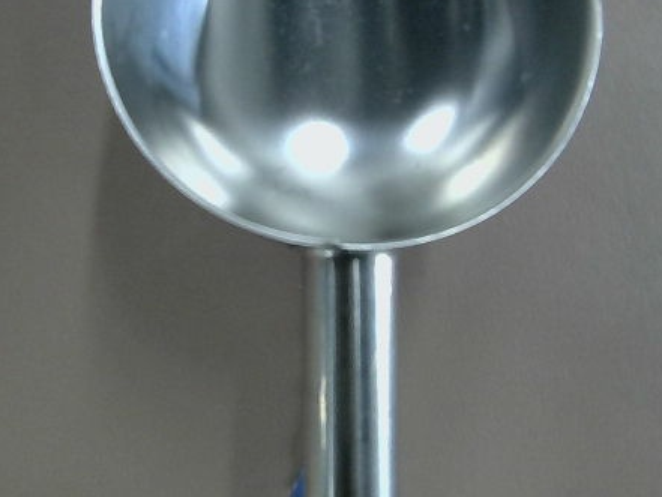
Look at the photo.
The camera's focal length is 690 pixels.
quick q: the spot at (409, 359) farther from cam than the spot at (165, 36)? Yes
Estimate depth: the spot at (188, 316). Relative to the camera, the spot at (188, 316) sits at a depth of 20.6 cm.
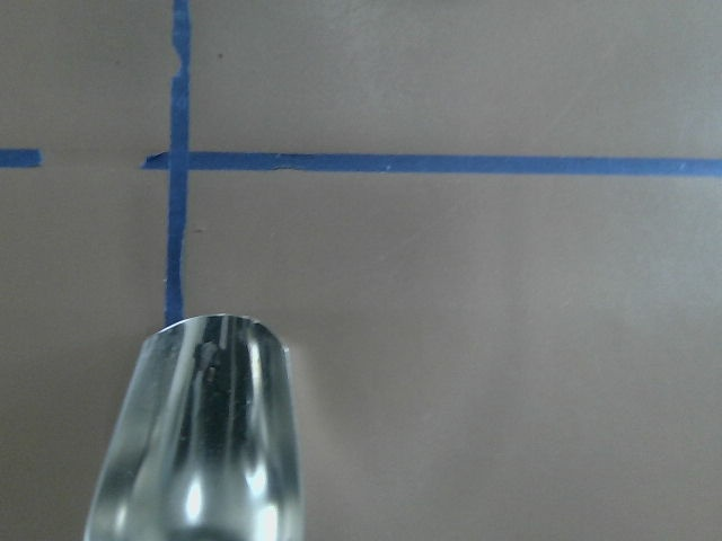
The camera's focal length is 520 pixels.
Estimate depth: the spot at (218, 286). Relative to the camera, the spot at (218, 286) sits at a depth of 28.5 cm.
